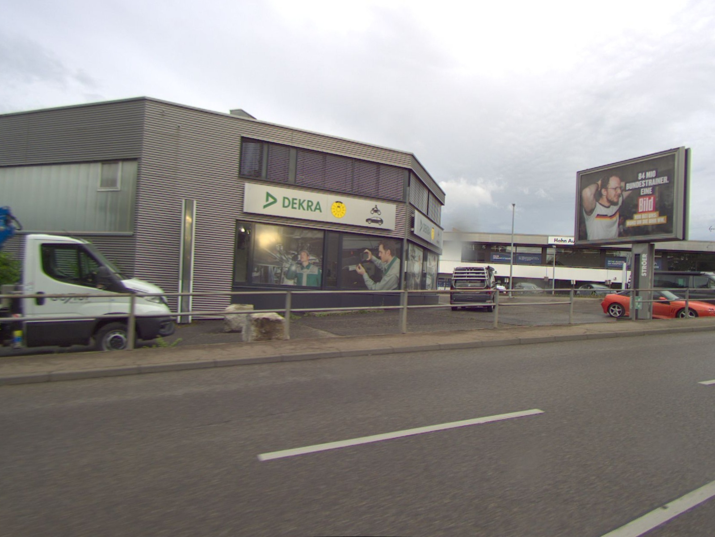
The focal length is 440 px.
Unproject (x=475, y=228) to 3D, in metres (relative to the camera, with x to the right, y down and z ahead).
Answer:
(13.12, -4.20, 48.80)

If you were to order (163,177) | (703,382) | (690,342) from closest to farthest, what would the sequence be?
(703,382) → (690,342) → (163,177)

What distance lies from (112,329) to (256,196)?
28.2ft

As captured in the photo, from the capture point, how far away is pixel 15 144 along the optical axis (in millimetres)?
16757

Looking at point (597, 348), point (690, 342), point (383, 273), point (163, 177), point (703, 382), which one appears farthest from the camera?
point (383, 273)

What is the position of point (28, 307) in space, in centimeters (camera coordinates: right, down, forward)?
(-552, 63, 743)

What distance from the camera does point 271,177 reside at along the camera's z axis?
53.5 feet

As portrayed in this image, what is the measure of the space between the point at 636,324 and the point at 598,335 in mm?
2008

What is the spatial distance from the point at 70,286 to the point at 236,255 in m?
10.5

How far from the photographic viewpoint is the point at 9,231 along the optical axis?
809 cm

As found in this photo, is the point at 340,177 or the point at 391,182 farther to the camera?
the point at 391,182

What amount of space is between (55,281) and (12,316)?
4.55 feet

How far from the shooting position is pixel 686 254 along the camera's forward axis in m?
54.4

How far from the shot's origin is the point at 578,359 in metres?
7.23

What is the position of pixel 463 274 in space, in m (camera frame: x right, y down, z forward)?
(4.66, 0.26, 19.35)

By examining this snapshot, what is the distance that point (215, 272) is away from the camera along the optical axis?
605 inches

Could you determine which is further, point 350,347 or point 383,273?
point 383,273

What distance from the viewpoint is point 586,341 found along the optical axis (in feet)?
29.8

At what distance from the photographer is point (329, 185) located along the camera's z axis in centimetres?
1725

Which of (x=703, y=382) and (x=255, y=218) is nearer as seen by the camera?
(x=703, y=382)

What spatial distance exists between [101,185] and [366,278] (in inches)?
396

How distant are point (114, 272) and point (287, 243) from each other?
28.4 ft

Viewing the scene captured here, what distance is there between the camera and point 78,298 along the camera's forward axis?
7.78 meters
